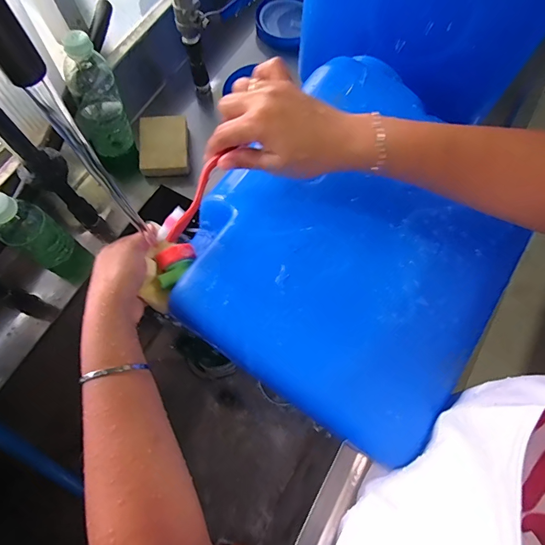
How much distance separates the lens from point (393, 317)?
34.9cm

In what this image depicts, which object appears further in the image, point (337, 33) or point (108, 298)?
point (337, 33)

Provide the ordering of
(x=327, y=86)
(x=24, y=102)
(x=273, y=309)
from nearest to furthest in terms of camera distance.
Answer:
1. (x=273, y=309)
2. (x=327, y=86)
3. (x=24, y=102)

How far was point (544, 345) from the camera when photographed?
1.335 meters

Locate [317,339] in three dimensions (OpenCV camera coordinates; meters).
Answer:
(0.041, 0.062, 0.346)

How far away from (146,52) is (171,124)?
132 mm

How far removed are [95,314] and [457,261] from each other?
33.9cm

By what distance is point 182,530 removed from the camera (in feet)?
0.901

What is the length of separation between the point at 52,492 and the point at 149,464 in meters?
0.354

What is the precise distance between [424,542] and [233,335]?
0.209m

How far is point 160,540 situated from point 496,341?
1.473m

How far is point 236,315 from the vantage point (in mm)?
352

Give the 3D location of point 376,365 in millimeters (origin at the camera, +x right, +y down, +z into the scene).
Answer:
(94, 84, 338)

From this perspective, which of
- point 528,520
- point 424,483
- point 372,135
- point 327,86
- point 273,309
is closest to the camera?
point 528,520

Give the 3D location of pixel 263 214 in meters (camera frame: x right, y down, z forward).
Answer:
(-0.009, -0.058, 0.377)

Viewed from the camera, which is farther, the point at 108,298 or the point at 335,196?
the point at 335,196

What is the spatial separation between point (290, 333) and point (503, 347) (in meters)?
1.359

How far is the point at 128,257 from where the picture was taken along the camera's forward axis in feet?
1.140

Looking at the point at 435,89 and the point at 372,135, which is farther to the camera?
the point at 435,89

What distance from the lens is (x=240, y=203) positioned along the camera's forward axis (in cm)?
39.4

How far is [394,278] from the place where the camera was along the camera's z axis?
362mm

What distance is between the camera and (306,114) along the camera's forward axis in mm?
313

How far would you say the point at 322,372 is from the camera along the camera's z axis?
339 millimetres
